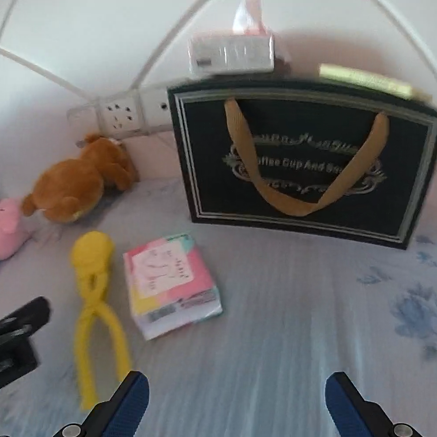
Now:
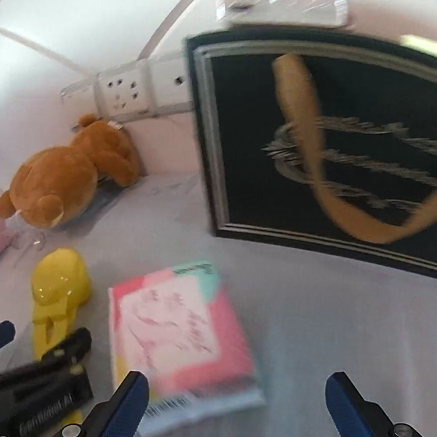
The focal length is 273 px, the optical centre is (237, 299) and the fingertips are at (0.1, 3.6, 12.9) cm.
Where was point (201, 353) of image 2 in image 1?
[183, 279]
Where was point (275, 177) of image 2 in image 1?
[231, 178]
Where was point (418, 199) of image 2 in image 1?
[328, 183]
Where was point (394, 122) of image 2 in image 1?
[304, 133]
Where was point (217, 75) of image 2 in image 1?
[189, 114]
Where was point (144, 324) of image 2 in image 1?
[148, 268]
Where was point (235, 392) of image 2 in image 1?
[205, 303]
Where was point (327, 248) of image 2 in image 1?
[271, 224]
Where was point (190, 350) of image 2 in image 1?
[176, 278]
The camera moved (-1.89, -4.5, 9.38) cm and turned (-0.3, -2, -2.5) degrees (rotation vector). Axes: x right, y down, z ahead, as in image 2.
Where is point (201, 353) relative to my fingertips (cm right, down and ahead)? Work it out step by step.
In image 1: (183, 279)
Lens distortion: small
Without the rotation = (183, 279) rotated by (0.3, 2, 2.5) degrees = (194, 276)
Shift in y = 276 − 353 = -77 px
Pixels from centre = 276 − 299 = -23 px
Depth = (focal length × move down − pixels from centre × move ahead) ÷ shift = (273 × (-4.5) − (-23) × 9.38) ÷ (-77) = (-1228.5 − (-215.74)) ÷ (-77) = -1012.76 ÷ (-77) = 13.2 cm
Right of the camera = (x − centre x) × depth ÷ focal length = (201 − 237) × 13.2 ÷ 273 = -1.7 cm
Down from the camera = (y − centre y) × depth ÷ focal length = (353 − 299) × 13.2 ÷ 273 = 2.6 cm
Offset = (right, down, depth) − fingertips = (-1.7, 2.6, 13.2) − (0.1, 3.6, 12.9) = (-1.8, -1.0, 0.3) cm
Between the fingers? yes
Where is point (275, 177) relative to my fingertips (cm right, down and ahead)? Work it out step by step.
In image 1: (231, 178)
Lens distortion: too large to triangulate
Depth ≈ 18.3 cm
Right of the camera ≈ 2.7 cm
Down from the camera ≈ -8.9 cm
Offset = (right, down, depth) − fingertips = (2.7, -8.9, 18.3) − (0.1, 3.6, 12.9) = (2.6, -12.5, 5.4) cm
Between the fingers? no
